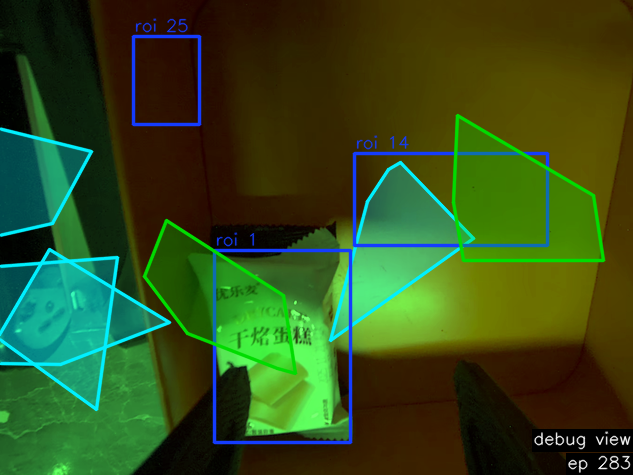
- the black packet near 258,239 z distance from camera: 5.3in.
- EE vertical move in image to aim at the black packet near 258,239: Up.
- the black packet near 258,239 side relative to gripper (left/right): Left.
